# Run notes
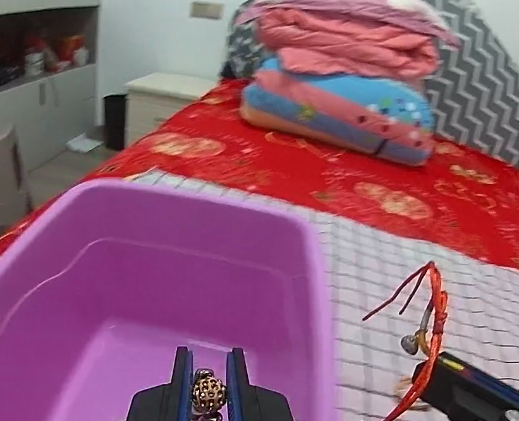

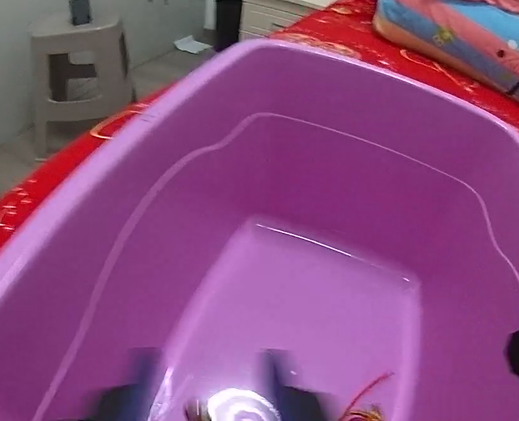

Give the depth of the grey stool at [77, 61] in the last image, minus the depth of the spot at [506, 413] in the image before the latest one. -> 1188 millimeters
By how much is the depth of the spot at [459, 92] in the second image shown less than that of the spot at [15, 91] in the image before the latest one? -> 642 millimeters
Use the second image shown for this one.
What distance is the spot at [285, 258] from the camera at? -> roughly 377 millimeters
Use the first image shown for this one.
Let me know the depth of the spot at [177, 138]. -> roughly 1071 millimeters
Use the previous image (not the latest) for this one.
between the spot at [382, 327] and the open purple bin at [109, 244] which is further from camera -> the spot at [382, 327]
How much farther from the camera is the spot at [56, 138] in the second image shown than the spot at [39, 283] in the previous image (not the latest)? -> 986 millimeters
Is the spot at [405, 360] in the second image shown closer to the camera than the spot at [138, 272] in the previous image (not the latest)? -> yes
